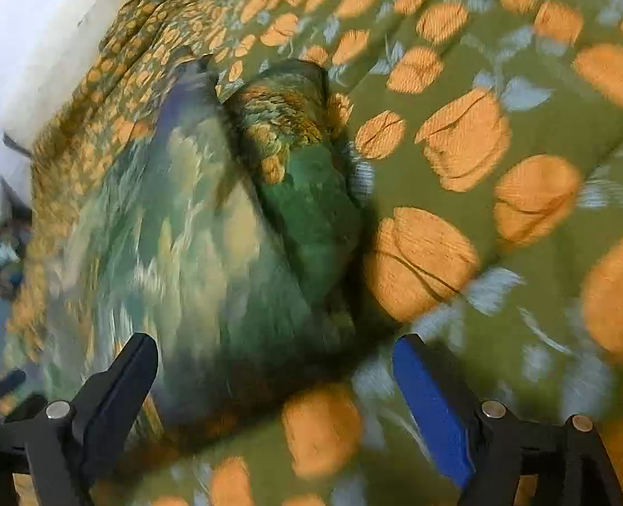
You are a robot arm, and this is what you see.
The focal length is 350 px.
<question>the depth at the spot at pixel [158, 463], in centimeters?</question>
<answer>19.2 centimeters</answer>
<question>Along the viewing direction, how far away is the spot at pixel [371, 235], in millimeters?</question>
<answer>153 millimeters</answer>
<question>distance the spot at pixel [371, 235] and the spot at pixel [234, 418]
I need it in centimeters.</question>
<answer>12.0 centimeters</answer>
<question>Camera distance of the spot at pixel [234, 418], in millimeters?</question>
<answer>170 millimeters</answer>
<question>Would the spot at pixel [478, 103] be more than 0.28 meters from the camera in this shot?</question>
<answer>no</answer>
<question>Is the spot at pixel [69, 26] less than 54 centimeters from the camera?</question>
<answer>no</answer>
